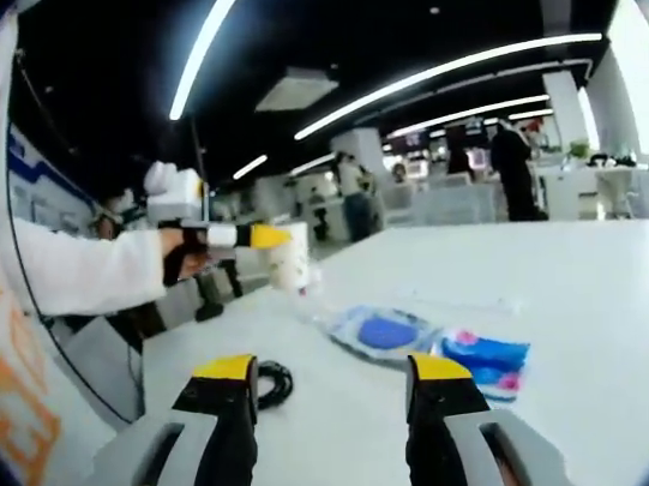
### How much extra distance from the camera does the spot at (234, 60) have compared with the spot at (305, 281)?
approx. 198.1cm

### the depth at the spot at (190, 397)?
approx. 6.0cm

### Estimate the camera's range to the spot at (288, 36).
approx. 216.4cm

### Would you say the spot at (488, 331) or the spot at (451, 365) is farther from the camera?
the spot at (488, 331)

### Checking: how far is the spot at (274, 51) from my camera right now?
approx. 236.6cm

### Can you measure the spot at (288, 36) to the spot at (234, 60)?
approx. 70.2cm

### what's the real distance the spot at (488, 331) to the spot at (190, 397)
approx. 41.1cm

